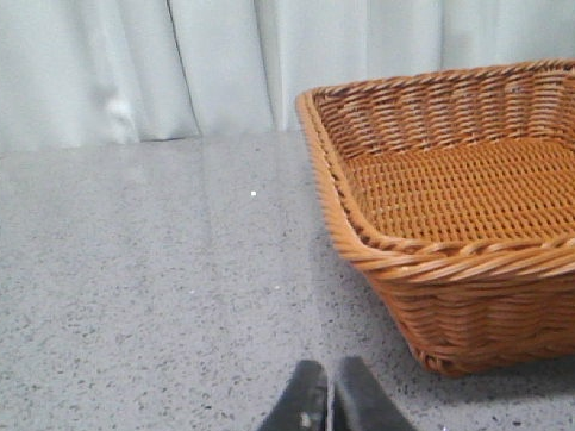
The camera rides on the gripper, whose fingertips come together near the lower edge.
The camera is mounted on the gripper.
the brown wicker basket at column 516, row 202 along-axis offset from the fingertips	10.4 inches.
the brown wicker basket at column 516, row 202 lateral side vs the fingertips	Right.
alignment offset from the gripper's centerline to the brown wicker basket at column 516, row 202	Right 4.9 inches, down 1.0 inches.
